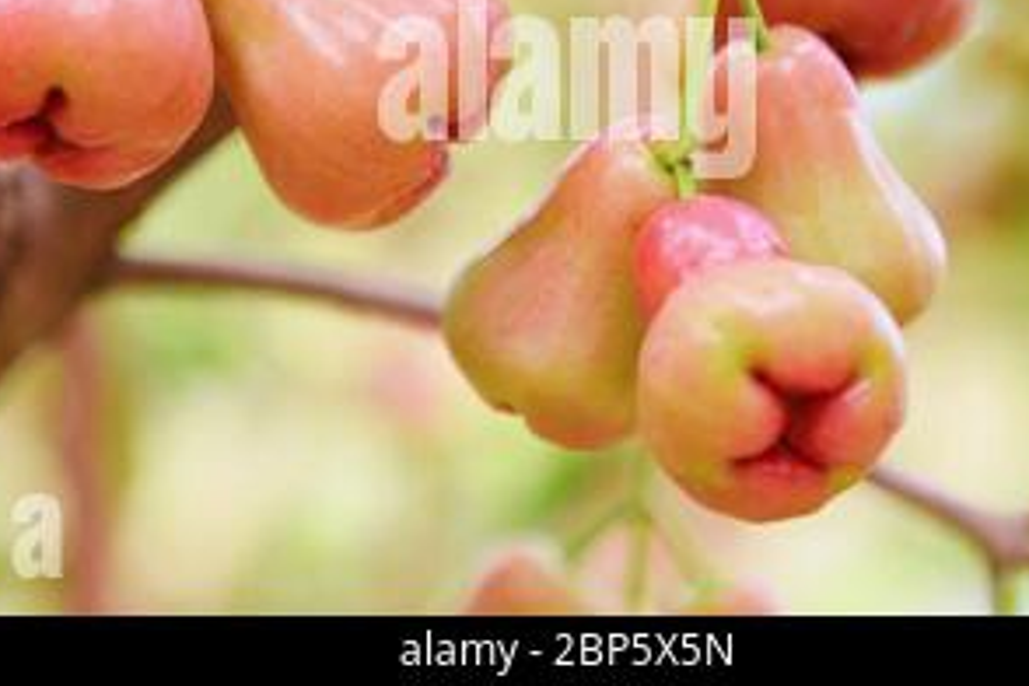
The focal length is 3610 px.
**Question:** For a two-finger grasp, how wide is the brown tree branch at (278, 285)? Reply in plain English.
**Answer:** It's about 0.005 m across.

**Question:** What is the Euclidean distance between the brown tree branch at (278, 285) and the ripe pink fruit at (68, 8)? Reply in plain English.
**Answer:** Roughly 0.210 m in a straight line.

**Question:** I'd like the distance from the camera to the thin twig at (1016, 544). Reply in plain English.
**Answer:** Somewhere near 0.666 m.

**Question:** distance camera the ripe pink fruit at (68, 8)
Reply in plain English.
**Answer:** I'd say 0.500 m.

